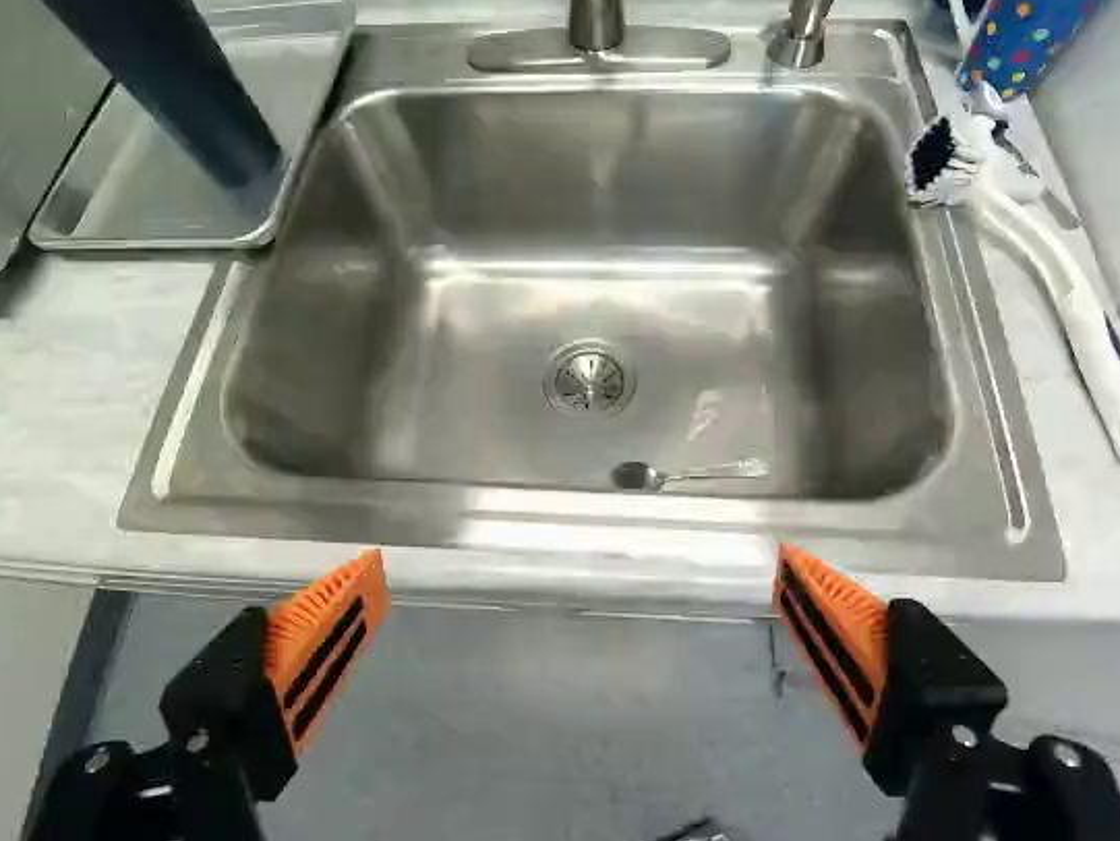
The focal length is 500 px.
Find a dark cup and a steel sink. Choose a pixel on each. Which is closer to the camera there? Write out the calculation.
Dark cup: at (152, 54), depth ≈ 34.0 cm
Steel sink: at (586, 301), depth ≈ 64.3 cm
Compare the depths: 34.0 < 64.3
Closer to the camera: dark cup
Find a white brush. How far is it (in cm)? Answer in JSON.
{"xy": [1065, 301], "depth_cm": 35.3}
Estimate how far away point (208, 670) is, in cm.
11.1
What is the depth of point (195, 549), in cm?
33.9
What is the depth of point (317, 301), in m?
0.474
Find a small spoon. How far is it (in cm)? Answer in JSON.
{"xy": [692, 473], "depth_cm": 55.8}
